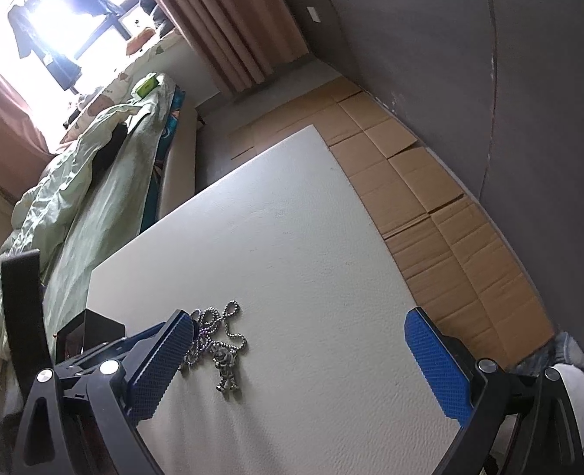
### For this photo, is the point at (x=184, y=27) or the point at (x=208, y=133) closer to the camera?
The point at (x=184, y=27).

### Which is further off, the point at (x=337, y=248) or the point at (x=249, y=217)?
The point at (x=249, y=217).

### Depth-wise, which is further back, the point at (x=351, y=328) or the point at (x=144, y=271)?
The point at (x=144, y=271).

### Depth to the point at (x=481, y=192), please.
21.9 inches.

